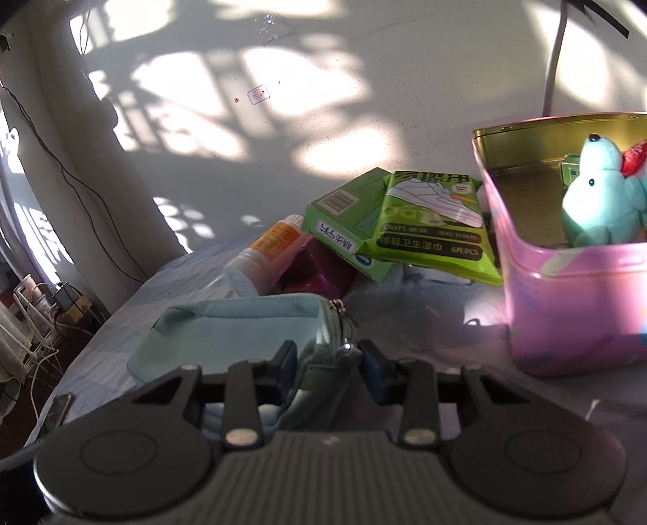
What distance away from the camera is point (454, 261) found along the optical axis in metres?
0.17

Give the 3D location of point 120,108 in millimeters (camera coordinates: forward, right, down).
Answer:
(419, -420, -338)

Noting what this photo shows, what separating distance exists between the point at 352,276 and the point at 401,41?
311 mm

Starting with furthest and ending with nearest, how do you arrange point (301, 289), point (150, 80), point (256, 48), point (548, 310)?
point (150, 80) → point (256, 48) → point (301, 289) → point (548, 310)

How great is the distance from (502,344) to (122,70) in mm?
690

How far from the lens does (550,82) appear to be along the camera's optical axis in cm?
25.5

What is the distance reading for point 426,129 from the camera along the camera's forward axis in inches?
14.08

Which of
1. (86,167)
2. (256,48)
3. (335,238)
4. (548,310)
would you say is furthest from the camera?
(86,167)

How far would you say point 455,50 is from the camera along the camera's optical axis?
0.28 metres

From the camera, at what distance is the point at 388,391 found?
93 millimetres

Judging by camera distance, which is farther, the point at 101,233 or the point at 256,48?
the point at 101,233

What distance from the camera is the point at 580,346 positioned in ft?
0.31

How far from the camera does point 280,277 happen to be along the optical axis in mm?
272

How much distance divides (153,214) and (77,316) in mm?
313

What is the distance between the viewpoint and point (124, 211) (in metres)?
0.58

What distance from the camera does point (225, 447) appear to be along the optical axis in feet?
0.17

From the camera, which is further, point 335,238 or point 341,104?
point 341,104

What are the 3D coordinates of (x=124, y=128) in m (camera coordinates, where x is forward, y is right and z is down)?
(0.447, -0.418, -0.304)

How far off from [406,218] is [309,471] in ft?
0.57

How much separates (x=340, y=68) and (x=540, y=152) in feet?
0.92

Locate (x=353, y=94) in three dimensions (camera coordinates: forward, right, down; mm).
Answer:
(351, 30, -248)

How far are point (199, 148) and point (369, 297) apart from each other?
41.7cm

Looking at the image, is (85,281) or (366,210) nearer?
(366,210)
